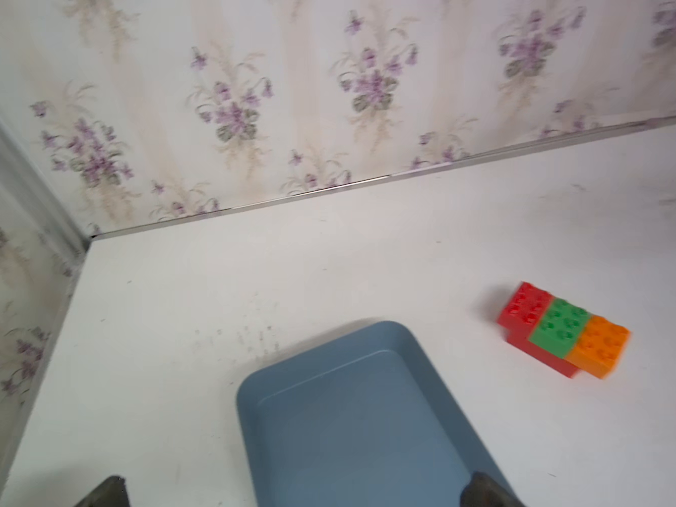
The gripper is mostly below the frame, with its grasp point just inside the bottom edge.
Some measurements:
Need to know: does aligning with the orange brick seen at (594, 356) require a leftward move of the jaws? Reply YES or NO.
NO

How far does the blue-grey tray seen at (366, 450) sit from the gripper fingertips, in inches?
about 9.8in

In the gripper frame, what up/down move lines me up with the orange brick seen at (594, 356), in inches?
3.6in down

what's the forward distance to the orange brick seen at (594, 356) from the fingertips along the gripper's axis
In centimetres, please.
about 18.5cm

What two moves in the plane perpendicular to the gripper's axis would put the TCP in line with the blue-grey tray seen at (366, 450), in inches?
2.5in right / 6.9in down

